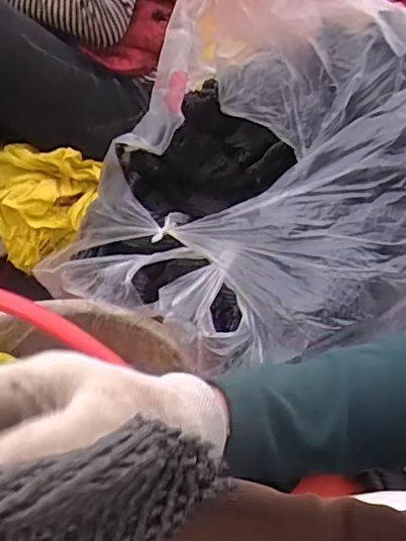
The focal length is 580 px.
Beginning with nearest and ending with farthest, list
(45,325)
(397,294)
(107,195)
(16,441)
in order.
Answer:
(16,441) → (45,325) → (397,294) → (107,195)

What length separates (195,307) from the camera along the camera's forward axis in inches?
26.53

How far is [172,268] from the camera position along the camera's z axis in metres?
0.797

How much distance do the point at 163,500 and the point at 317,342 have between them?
41.7 cm

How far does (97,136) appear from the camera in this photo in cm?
101.6

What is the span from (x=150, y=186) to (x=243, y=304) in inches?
12.53

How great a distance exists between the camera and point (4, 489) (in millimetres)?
160

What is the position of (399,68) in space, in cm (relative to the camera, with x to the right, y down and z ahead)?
(20.1, -20.6, 62.3)

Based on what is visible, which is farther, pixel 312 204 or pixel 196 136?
pixel 196 136

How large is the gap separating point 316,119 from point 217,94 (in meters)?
0.182

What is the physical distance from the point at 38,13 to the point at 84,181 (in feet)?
0.865

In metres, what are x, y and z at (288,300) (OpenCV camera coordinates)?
(0.089, 0.032, 0.611)

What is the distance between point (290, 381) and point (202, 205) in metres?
0.577

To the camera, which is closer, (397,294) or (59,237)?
(397,294)

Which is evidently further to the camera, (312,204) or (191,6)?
(191,6)

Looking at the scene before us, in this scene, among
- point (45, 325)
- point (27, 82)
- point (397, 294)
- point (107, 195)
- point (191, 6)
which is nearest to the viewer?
point (45, 325)

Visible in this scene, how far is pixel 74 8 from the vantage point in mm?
928

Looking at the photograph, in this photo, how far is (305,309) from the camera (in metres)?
0.598

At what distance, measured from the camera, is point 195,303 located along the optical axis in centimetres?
67.8

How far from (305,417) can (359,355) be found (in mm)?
68

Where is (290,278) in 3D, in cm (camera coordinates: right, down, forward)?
(9.2, 0.9, 61.9)

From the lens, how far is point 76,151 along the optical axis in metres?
0.974

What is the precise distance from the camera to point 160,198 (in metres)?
0.886
